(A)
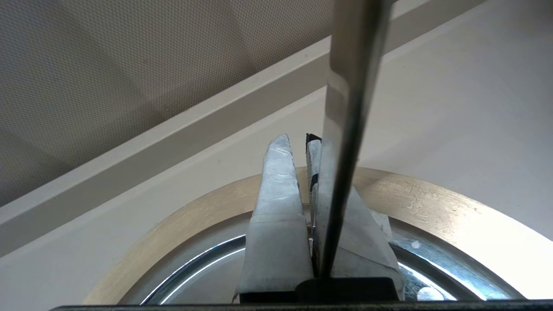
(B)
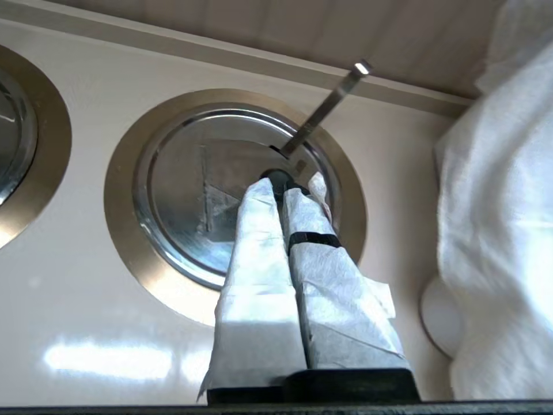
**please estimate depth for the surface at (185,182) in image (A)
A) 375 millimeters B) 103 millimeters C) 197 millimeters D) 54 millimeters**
C

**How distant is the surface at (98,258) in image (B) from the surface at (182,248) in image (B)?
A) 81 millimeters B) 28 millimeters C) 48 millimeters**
A

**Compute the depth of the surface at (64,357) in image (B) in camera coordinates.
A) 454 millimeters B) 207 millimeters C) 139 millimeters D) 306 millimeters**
D

